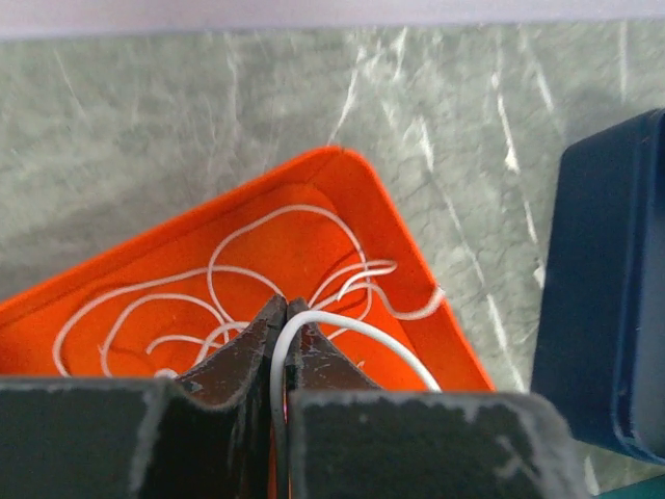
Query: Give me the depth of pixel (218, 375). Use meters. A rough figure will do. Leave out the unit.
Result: 0.08
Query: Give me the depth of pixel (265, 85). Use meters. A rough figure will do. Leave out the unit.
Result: 0.24
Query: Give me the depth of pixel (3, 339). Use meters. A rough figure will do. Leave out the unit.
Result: 0.18
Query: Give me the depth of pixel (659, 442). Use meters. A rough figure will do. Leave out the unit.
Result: 0.28
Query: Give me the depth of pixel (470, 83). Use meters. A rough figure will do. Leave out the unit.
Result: 0.28
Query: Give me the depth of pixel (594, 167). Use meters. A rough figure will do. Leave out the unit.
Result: 0.27
